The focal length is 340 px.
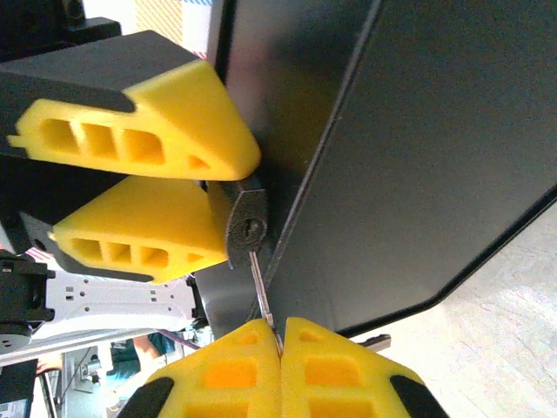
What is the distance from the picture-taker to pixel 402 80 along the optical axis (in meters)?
0.08

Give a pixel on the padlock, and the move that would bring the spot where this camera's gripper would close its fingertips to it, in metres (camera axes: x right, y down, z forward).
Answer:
(246, 228), offset (-0.010, -0.029, 0.014)

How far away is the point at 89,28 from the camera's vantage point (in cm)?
12.4

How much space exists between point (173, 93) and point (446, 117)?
2.91 inches

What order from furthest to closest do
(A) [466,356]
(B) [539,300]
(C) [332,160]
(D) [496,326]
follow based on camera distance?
(A) [466,356] → (D) [496,326] → (B) [539,300] → (C) [332,160]

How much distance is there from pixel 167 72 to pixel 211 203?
4.7 centimetres

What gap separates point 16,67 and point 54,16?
0.04 meters

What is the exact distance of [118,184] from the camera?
0.456 feet

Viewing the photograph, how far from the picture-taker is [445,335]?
0.857 ft

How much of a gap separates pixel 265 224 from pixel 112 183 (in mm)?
73

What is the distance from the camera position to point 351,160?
0.09 metres

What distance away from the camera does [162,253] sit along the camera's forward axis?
128mm

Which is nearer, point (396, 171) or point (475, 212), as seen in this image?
point (396, 171)

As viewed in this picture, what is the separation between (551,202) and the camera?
7.32 inches

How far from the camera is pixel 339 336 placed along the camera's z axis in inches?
3.12

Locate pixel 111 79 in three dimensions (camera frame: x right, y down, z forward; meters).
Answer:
(-0.041, -0.033, 0.085)

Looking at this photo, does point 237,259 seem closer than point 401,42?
No

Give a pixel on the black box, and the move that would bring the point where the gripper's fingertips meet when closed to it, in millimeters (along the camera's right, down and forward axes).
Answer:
(418, 157), offset (41, -51, 9)

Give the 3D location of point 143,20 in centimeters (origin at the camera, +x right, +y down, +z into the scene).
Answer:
(-25.0, -36.2, 64.7)

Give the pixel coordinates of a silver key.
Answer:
(260,287)
